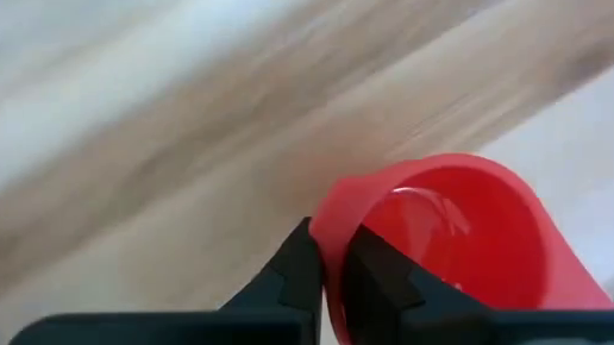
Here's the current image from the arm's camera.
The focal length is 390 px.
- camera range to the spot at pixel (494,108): 0.13 m.
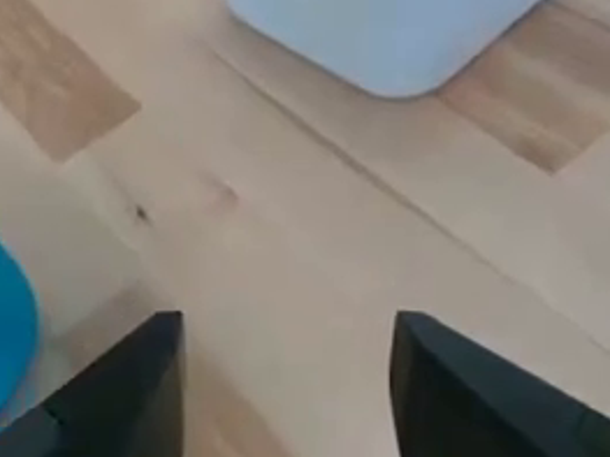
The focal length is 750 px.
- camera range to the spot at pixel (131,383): 0.08 m.
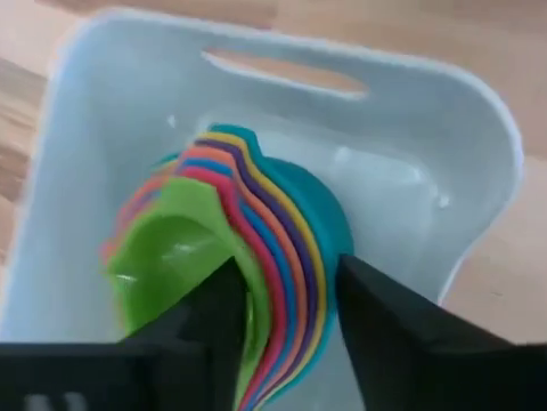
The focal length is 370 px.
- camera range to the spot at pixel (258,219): 0.10 m.
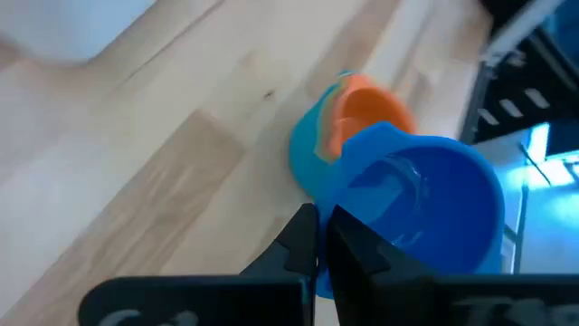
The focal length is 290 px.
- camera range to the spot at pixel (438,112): 0.34 m.
